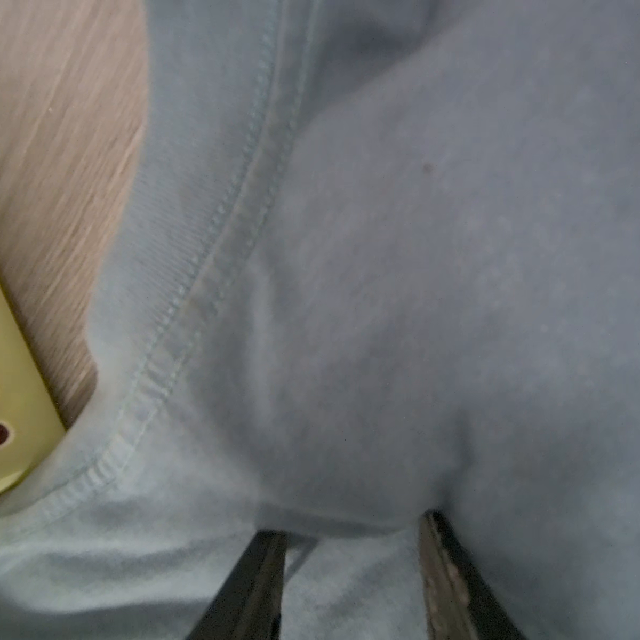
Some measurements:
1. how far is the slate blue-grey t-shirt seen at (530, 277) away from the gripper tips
73mm
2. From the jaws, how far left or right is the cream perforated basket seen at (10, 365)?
Left 124mm
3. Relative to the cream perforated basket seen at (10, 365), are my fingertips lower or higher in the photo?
Lower
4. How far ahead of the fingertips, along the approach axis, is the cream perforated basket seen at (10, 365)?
49mm
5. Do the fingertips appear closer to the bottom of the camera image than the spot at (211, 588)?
No
